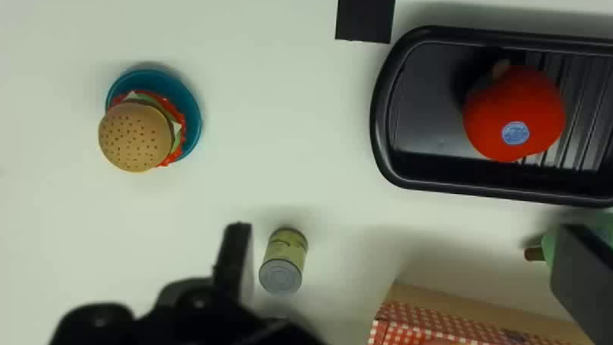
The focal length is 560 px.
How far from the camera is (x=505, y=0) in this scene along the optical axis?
1.581 ft

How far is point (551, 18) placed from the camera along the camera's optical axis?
485 mm

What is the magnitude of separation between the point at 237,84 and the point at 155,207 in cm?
17.2

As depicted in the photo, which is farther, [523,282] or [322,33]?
[523,282]

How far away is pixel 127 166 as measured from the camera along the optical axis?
518 millimetres

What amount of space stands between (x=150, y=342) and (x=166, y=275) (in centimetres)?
55.6

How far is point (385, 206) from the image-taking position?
57.8cm

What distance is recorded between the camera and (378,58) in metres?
0.52

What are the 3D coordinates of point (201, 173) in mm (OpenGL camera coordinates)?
(-111, -1, -584)

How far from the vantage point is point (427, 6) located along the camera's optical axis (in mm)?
491

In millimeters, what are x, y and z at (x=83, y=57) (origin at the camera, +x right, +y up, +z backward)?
(-219, 113, -544)

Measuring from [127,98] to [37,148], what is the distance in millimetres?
145

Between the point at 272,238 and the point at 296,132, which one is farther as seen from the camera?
the point at 272,238

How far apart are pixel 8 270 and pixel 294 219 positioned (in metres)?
0.36

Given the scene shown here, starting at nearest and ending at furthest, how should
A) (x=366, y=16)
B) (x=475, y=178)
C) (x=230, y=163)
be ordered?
(x=366, y=16) < (x=475, y=178) < (x=230, y=163)

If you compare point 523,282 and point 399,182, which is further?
point 523,282

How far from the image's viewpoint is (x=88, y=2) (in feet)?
1.71

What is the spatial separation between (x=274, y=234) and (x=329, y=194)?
75 mm

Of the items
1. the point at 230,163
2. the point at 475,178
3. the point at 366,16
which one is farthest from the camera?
the point at 230,163

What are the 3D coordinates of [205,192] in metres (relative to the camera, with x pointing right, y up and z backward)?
(-0.108, -0.022, -0.593)

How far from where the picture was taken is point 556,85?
0.50 meters

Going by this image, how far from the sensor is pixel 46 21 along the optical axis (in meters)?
0.53

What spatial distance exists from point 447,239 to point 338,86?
0.20m
